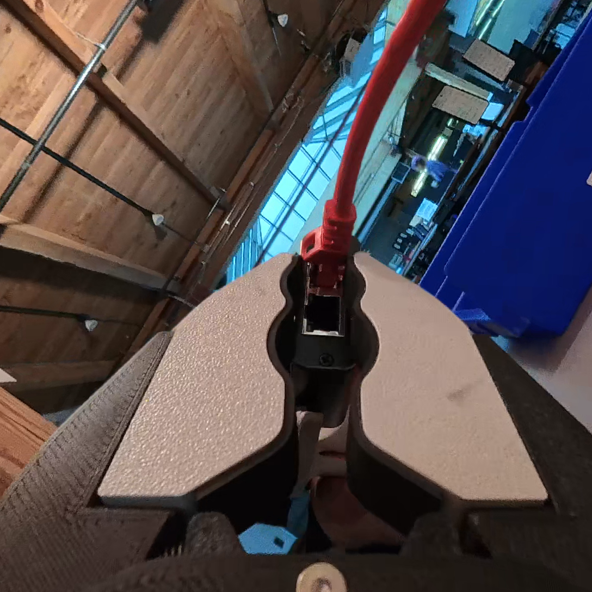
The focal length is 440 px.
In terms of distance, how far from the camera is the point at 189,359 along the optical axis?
0.089m

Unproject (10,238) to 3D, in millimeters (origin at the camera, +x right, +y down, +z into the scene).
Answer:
(-1886, -393, 3037)

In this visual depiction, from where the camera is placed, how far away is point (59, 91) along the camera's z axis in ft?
10.074

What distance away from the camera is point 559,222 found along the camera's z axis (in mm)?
321

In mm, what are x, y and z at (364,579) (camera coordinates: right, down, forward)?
(8, 33, 51)

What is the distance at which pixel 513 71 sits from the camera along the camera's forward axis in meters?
2.859

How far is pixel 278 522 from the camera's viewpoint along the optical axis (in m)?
0.287

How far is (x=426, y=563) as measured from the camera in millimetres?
53

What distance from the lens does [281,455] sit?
0.072 metres

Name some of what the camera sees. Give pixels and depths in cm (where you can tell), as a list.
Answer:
- red plug (328, 244): 12.7 cm
- empty port (322, 315): 13.5 cm
- red cord (399, 35)
- blue bin (563, 171): 32.1 cm

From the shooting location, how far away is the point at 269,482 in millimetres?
73
